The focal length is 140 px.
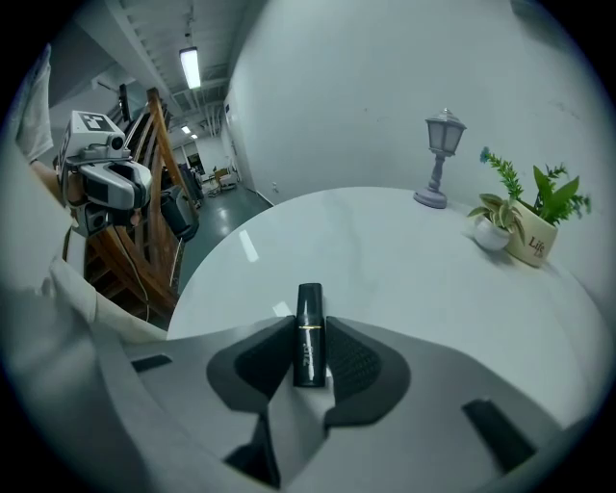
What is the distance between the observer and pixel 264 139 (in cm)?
129.2

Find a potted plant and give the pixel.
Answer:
(534,226)

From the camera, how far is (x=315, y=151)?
0.744 m

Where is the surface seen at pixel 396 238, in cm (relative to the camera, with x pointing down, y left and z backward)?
(-1.2, -11.6, -18.4)

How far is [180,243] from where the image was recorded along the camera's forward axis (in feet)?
4.869

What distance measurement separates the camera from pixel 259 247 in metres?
0.197

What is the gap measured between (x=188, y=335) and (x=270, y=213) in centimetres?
23.5

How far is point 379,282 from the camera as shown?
13.5 cm

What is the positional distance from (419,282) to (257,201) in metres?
2.649

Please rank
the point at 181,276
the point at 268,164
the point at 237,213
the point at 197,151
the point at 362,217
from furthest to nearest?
the point at 197,151 → the point at 237,213 → the point at 268,164 → the point at 181,276 → the point at 362,217

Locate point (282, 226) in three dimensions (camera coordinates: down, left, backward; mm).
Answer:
(-32, 48, -234)

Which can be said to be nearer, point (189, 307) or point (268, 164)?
point (189, 307)

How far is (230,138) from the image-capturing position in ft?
8.552

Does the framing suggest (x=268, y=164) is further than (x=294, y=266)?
Yes

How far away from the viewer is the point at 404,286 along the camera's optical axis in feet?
0.418

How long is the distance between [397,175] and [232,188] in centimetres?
403.5

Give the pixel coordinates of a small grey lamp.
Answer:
(438,159)

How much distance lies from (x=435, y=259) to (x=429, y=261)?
1.1cm

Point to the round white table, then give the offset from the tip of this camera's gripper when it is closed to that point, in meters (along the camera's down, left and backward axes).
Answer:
[385, 251], offset (-0.047, -0.097, -0.061)

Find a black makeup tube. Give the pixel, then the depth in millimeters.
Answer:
(308, 332), 100 millimeters

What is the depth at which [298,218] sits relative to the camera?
25.0 centimetres
